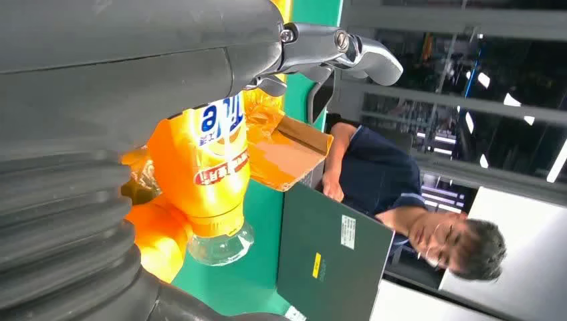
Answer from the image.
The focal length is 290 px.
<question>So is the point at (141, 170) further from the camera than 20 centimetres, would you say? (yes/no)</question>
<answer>yes</answer>
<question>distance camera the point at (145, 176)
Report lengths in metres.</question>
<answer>approximately 0.285 metres</answer>
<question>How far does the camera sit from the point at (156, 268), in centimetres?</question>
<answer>approximately 23.3 centimetres</answer>
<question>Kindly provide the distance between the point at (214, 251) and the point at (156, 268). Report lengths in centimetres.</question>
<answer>approximately 5.0 centimetres</answer>
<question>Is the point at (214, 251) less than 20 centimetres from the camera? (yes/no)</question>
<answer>no</answer>
